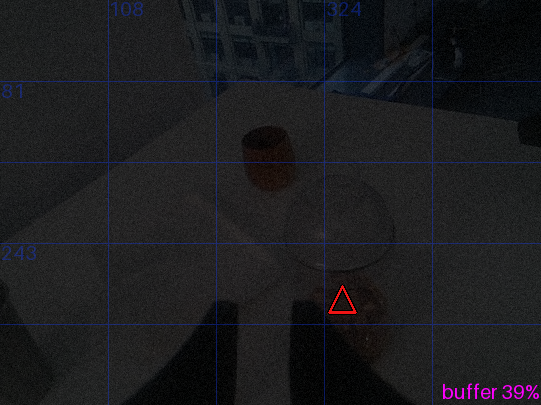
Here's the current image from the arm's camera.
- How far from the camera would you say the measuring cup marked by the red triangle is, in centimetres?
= 35.8
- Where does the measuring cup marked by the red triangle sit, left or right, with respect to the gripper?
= right
